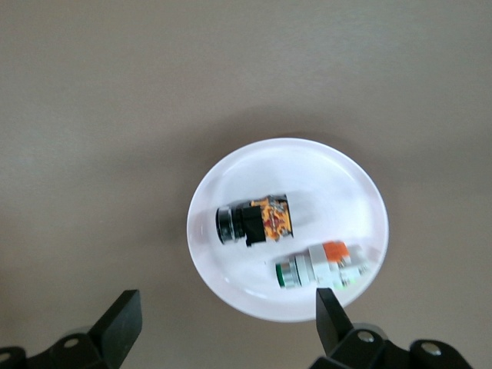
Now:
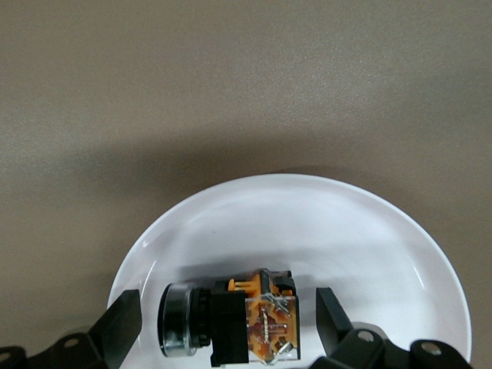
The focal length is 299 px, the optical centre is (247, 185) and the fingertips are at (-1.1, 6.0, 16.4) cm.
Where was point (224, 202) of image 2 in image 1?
[244, 158]
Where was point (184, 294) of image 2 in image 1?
[228, 211]
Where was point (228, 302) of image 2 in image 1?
[251, 211]
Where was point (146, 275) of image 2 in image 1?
[205, 205]
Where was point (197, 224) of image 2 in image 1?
[229, 174]
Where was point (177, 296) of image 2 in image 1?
[224, 212]
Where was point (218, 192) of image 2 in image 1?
[240, 153]
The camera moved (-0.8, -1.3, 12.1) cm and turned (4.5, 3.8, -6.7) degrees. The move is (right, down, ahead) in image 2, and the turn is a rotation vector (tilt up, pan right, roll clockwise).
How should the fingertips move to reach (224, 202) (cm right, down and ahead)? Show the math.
In image 1: (244, 158)
Lens distortion: small, but the point shifts too little to triangulate reliably
Depth by eye ≈ 15.0 cm
Right of the camera = (x − centre x) × depth ÷ focal length = (224 − 247) × 15.0 ÷ 299 = -1.2 cm
Down from the camera = (y − centre y) × depth ÷ focal length = (202 − 185) × 15.0 ÷ 299 = 0.9 cm
Offset = (right, down, depth) − fingertips = (-1.2, 0.9, 15.0) − (-1.1, 6.0, 16.4) = (-0.1, -5.1, -1.4) cm
If I closed now, would that point be between the fingertips? no
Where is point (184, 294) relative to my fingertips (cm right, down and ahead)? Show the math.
In image 1: (228, 211)
Lens distortion: small
Without the rotation = (228, 211) rotated by (-4.5, -3.8, 6.7) degrees = (203, 231)
Disparity in y = 231 − 294 = -63 px
Pixels from centre = 231 − 185 = 46 px
Depth = (focal length × move down − pixels from centre × move ahead) ÷ disparity = (299 × (-1.3) − 46 × 12.1) ÷ (-63) = (-388.7 − 556.6) ÷ (-63) = -945.3 ÷ (-63) = 15.0 cm
Right of the camera = (x − centre x) × depth ÷ focal length = (184 − 247) × 15.0 ÷ 299 = -3.2 cm
Down from the camera = (y − centre y) × depth ÷ focal length = (294 − 185) × 15.0 ÷ 299 = 5.5 cm
Offset = (right, down, depth) − fingertips = (-3.2, 5.5, 15.0) − (-1.1, 6.0, 16.4) = (-2.1, -0.5, -1.4) cm
If I closed now, would that point be between the fingertips? maybe
